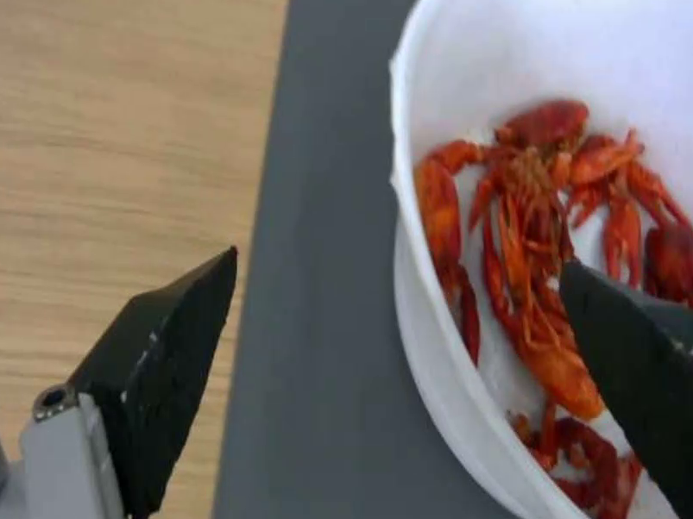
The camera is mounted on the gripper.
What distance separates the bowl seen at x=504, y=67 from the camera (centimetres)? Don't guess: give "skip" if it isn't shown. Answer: 23.6 cm
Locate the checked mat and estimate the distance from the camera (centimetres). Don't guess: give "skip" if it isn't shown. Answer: skip
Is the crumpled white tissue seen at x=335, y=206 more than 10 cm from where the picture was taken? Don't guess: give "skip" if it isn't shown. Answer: skip
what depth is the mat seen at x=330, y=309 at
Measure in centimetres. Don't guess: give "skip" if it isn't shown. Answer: 23.8 cm
